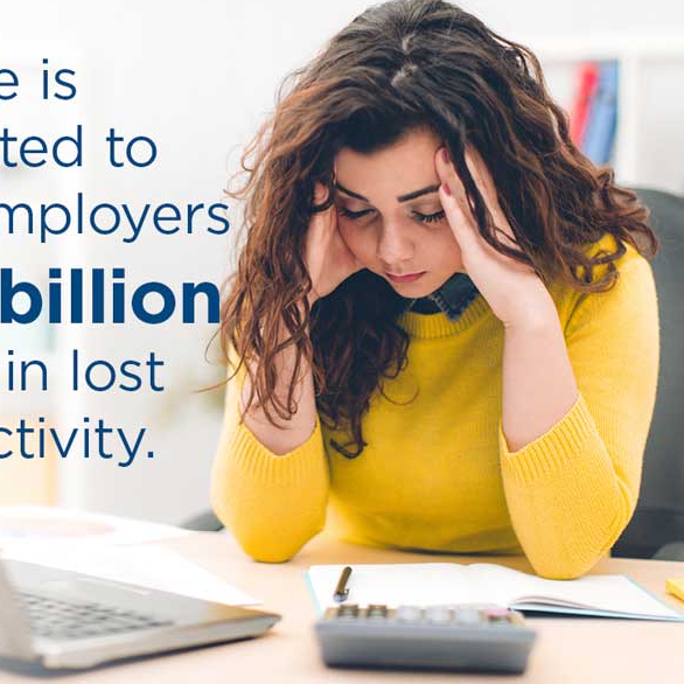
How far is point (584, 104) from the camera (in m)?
3.269
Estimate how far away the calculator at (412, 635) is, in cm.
145.7
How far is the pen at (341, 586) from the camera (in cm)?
166.2
